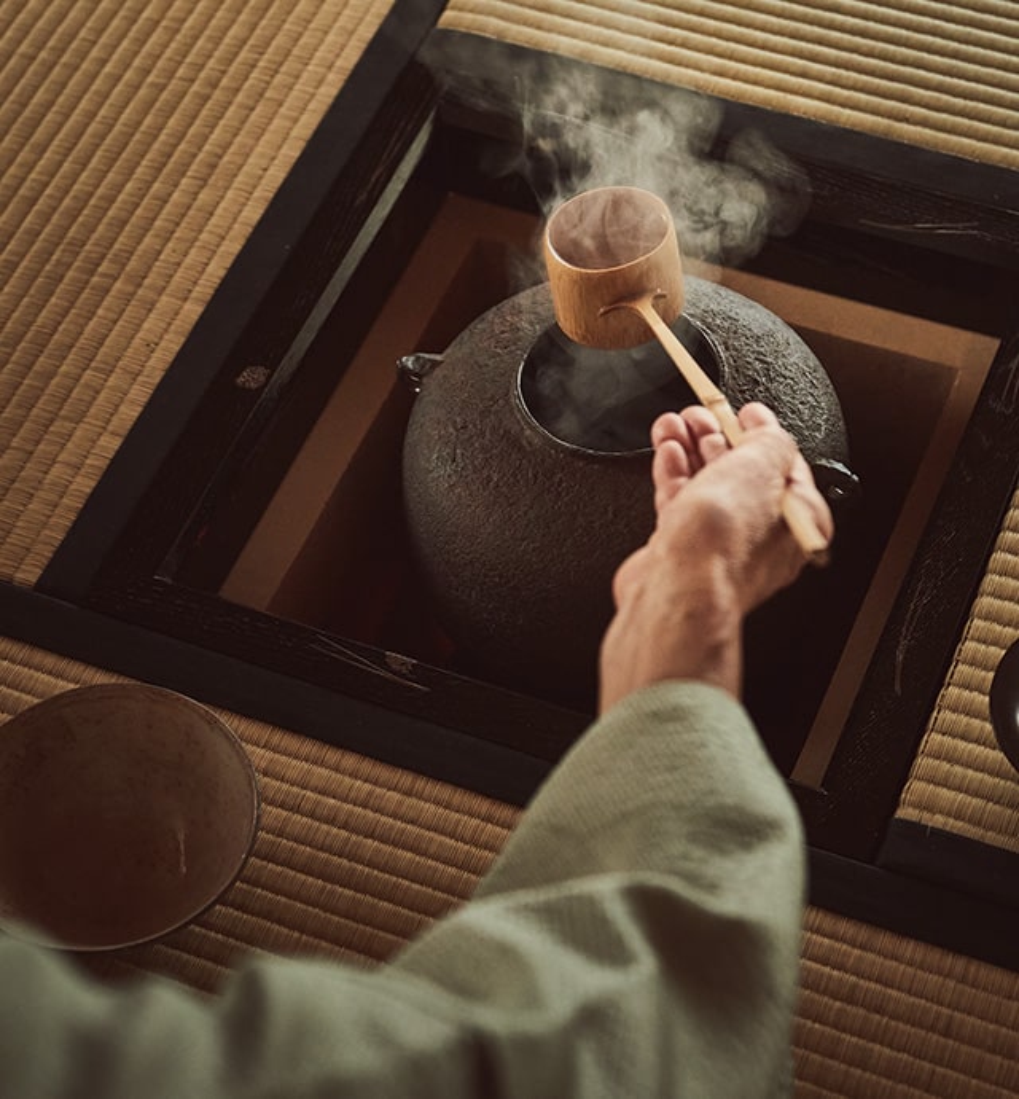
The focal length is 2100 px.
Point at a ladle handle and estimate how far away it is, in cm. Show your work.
Position in the image: (733, 427)
Edge pixels: (640, 300), (825, 561)
Span in the image = sqrt((825 - 640)^2 + (561 - 300)^2) = 320 px
Actual span: about 15.8 cm
Depth = focal length * actual span / span in the image = 2100 * 15.8 / 320 = 103.7 cm
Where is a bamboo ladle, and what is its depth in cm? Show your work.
Position in the image: (637, 298)
Edge pixels: (570, 199), (822, 563)
Span in the image = sqrt((822 - 570)^2 + (563 - 199)^2) = 443 px
Actual span: about 24.2 cm
Depth = focal length * actual span / span in the image = 2100 * 24.2 / 443 = 114.7 cm
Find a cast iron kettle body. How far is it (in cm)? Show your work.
Position in the image: (559, 494)
Edge pixels: (425, 586), (782, 322)
Span in the image = sqrt((782 - 425)^2 + (586 - 322)^2) = 444 px
Actual span: about 24.9 cm
Depth = focal length * actual span / span in the image = 2100 * 24.9 / 444 = 117.8 cm
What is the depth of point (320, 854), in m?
1.119
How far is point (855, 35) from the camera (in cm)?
139.5
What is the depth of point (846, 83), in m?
1.370
